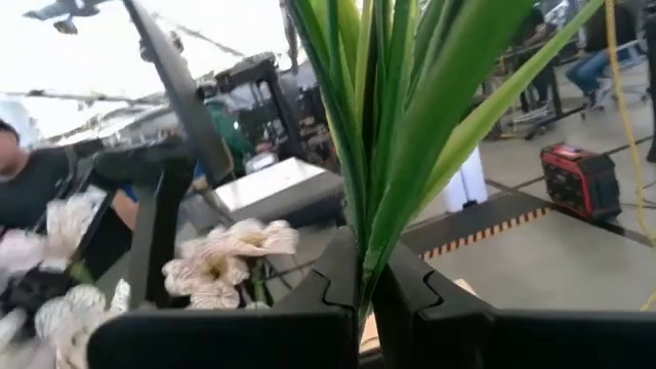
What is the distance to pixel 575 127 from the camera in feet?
10.990

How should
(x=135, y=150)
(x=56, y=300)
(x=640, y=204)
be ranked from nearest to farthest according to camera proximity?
(x=56, y=300)
(x=135, y=150)
(x=640, y=204)

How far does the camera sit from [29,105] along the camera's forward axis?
3193 millimetres

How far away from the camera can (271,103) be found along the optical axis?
1178 mm

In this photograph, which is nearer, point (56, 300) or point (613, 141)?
point (56, 300)

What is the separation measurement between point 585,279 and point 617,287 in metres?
0.120

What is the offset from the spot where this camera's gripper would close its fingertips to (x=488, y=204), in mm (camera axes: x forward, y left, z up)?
(2442, -1191, -120)

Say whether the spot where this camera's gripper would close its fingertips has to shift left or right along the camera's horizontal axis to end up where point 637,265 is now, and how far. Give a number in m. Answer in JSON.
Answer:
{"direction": "right", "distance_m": 1.418}

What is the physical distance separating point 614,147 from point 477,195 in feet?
4.038

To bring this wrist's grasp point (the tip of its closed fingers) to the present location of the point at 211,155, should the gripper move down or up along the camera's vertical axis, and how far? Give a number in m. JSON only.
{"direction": "up", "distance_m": 0.088}

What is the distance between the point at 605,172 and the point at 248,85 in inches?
75.53

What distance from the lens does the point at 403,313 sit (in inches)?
2.54

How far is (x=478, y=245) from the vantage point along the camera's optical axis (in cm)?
212.0

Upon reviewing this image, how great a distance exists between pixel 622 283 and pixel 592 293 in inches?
5.49

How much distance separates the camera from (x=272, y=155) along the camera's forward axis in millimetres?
1216

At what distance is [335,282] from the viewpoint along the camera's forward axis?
68 millimetres

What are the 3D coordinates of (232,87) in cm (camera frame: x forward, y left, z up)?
(97.6, 29.6, 29.1)

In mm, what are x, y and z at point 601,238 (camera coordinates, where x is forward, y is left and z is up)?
(1793, -1466, -283)

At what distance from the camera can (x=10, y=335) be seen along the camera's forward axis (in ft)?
0.840

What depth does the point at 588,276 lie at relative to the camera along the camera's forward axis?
1.588 m

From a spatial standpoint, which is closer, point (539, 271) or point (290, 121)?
point (290, 121)

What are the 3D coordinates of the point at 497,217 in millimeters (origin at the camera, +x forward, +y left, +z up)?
(2336, -1166, -222)

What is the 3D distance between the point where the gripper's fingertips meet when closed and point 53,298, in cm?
32.5

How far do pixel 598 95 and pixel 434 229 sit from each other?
251.8 cm

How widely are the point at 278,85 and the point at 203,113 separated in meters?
0.393

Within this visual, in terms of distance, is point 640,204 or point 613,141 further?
point 613,141

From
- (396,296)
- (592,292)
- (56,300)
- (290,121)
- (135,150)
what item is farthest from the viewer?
(592,292)
